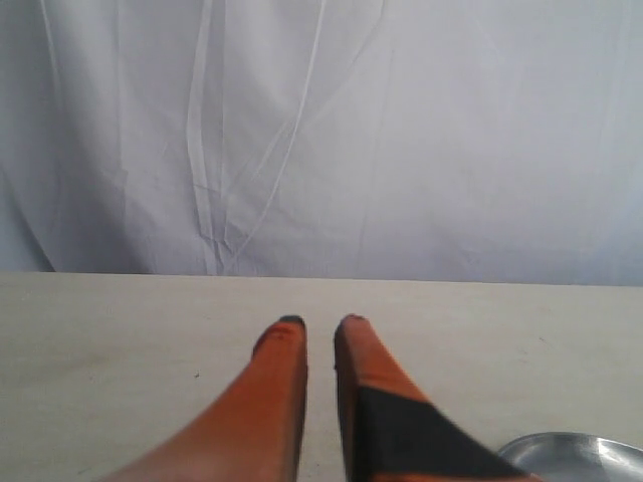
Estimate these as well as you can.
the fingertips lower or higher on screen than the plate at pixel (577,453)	Higher
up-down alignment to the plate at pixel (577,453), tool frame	Down 8.1 inches
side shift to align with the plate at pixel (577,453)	Right 7.0 inches
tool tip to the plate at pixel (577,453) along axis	6.7 inches
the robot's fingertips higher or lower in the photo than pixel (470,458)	Higher
